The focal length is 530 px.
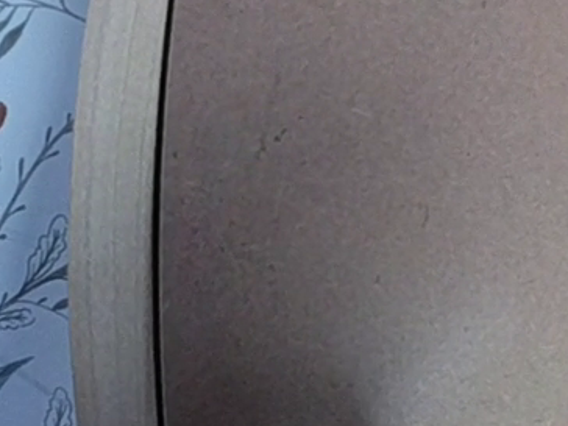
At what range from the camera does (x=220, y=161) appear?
0.12 m

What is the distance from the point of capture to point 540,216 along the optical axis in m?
0.14

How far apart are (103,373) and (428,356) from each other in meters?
0.08

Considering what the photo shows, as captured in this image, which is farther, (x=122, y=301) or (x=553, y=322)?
(x=553, y=322)

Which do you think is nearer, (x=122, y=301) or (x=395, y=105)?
(x=122, y=301)

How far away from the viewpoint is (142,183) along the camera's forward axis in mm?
114

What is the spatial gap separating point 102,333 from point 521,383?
0.11 metres

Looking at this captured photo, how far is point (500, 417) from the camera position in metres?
0.13

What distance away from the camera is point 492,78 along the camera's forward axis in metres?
0.14

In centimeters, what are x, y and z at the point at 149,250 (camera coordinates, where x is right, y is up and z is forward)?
(-3.0, -0.8, 11.4)

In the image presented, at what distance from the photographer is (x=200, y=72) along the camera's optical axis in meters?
0.12

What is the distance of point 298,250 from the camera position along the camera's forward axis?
0.411ft

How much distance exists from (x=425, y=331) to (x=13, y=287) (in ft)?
0.35

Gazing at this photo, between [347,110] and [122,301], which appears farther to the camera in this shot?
[347,110]

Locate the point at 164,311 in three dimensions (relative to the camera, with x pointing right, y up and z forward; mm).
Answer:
(-27, -22, 117)

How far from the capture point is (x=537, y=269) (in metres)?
0.14

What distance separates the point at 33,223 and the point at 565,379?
156 millimetres

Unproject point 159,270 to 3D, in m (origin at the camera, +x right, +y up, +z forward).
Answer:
(-0.028, -0.013, 0.118)

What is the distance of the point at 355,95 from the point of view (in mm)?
131

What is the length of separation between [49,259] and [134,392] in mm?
41

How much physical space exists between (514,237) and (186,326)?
91mm
